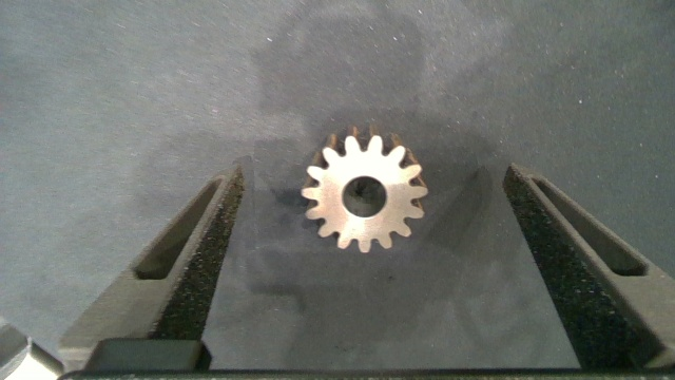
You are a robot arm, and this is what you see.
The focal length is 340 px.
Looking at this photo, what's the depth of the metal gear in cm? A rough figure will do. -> 11 centimetres.
